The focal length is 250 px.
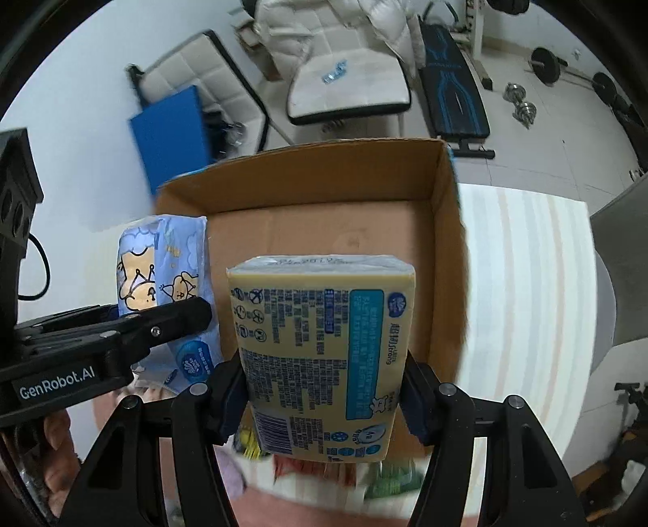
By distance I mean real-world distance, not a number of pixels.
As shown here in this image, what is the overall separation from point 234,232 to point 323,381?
0.913ft

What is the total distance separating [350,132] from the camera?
3.468 feet

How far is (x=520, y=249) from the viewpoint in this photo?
0.221m

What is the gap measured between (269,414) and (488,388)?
25.1cm

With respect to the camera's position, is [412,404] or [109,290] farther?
[109,290]

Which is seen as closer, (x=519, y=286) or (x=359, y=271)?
(x=359, y=271)

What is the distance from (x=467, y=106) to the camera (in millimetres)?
805

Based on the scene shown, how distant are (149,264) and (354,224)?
0.678 ft

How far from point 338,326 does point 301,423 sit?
0.047 m

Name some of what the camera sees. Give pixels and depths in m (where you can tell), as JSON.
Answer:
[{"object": "yellow tissue pack", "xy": [324, 349], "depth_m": 0.080}, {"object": "blue pack", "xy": [166, 284]}, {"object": "bench", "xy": [453, 88], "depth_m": 0.816}]

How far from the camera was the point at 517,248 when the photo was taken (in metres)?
0.223

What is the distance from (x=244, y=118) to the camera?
80.0cm

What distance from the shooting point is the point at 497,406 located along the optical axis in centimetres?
6.2

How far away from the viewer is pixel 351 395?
0.084m

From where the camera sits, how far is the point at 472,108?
0.798 m

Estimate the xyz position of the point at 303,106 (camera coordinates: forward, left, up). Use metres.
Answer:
(0.727, 0.063, 0.583)

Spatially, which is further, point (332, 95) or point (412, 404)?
point (332, 95)

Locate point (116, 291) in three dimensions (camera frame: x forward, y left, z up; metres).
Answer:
(0.427, 0.467, -0.039)
